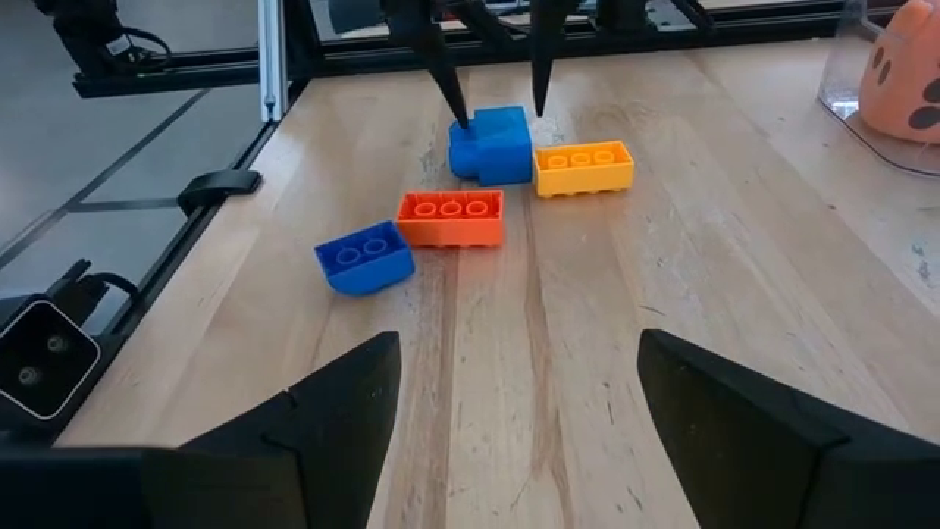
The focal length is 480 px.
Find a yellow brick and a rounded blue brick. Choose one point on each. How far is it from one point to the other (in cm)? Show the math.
Yellow brick: pixel (583, 166), depth: about 32.1 cm
Rounded blue brick: pixel (362, 257), depth: about 26.9 cm
Offset across the image: about 15.1 cm
Depth offset = 32.1 - 26.9 = 5.2 cm
Total distance = sqrt(offset across the image^2 + depth offset^2) = sqrt(15.1^2 + 5.2^2) = 16.0 cm
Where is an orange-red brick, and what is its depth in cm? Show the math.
Location: (451, 218)
Edges: (397, 218), (503, 218)
Size in pixels = 503 - 397 = 106 px
Real size: about 6.5 cm
Distance = focal length * real size / size in pixels = 480 * 6.5 / 106 = 29.4 cm
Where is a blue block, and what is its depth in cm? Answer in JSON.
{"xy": [492, 144], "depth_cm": 33.1}
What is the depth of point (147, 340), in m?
0.262
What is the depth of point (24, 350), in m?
0.207
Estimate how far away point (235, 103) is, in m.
0.571
